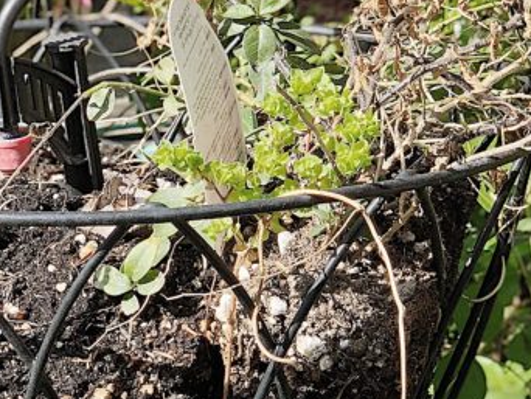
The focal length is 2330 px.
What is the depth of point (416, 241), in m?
0.79
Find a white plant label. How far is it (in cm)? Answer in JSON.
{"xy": [207, 84], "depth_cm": 76.2}
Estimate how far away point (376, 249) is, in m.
0.77
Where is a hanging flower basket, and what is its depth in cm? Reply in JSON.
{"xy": [78, 379], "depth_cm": 76.0}
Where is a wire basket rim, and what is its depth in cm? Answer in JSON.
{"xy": [28, 218], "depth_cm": 70.5}
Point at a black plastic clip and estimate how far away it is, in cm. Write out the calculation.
Location: (50, 104)
Edge pixels: (22, 56), (98, 188)
Size in the image = √((98 − 22)² + (188 − 56)²) = 152 px
True size ≈ 5.4 cm
Distance from the camera = focal length × true size ÷ size in the image = 2330 × 5.4 ÷ 152 = 82.8 cm
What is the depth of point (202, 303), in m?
0.78
